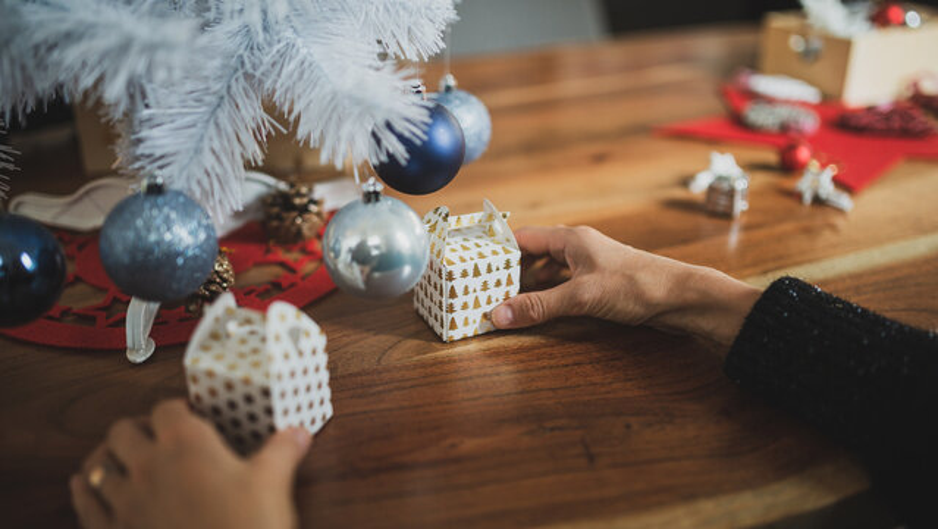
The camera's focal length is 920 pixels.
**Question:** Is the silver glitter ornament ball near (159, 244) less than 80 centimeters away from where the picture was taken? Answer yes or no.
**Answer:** yes

